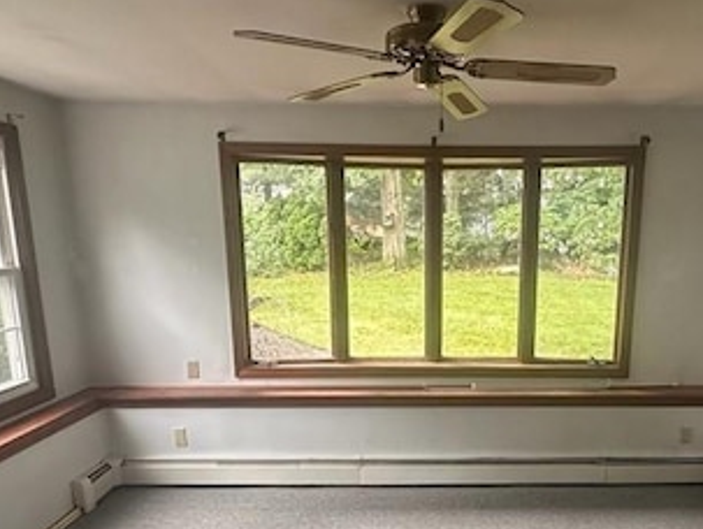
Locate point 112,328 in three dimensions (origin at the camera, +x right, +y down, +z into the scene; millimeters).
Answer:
(-1452, 459, 3809)

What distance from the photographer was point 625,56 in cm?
240

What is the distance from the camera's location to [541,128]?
3.40 metres

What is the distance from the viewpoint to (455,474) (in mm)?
3308

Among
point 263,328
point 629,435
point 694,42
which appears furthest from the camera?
point 263,328

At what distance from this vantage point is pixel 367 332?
370cm

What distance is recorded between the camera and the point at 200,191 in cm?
368

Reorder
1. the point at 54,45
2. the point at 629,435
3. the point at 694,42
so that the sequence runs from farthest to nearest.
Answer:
1. the point at 629,435
2. the point at 54,45
3. the point at 694,42

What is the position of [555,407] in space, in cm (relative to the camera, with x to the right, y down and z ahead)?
(129, 90, 323)

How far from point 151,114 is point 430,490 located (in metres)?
2.79

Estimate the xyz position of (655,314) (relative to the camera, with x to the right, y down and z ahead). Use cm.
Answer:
(196, 32, 331)

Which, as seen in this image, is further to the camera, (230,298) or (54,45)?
(230,298)

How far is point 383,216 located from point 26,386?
221cm

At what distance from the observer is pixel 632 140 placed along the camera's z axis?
331cm

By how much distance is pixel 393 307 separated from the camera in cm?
365

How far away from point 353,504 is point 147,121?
2551 millimetres

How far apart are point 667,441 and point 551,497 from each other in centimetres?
85

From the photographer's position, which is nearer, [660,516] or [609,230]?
[660,516]

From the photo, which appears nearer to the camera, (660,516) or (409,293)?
(660,516)

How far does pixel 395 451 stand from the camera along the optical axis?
3.41m

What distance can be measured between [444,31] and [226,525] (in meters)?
2.65

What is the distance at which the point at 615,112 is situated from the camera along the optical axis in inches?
130

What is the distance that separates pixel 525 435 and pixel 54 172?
317cm
